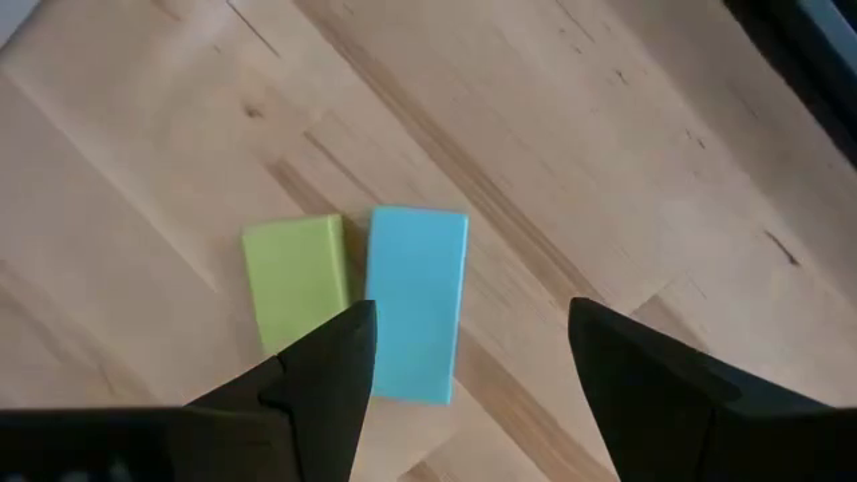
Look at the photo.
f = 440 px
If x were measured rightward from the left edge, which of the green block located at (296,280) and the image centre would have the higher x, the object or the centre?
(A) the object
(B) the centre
B
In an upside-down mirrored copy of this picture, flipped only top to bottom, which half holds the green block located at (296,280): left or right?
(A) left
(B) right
A
